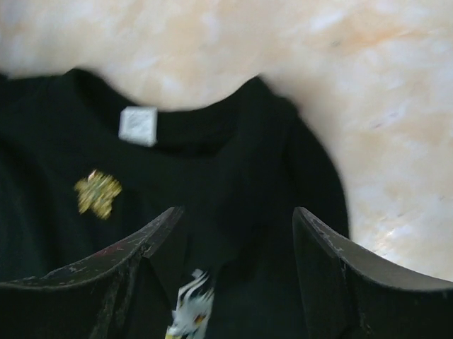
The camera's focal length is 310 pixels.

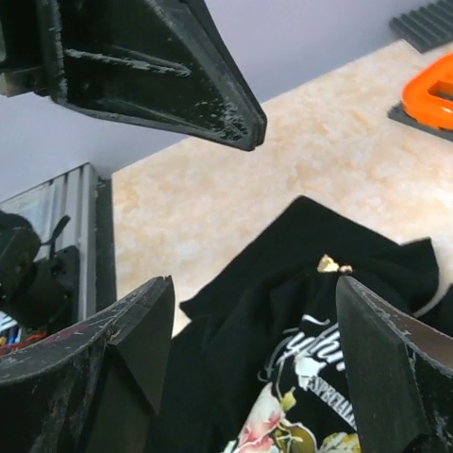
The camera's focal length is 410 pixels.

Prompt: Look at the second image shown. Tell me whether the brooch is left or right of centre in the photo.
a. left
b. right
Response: b

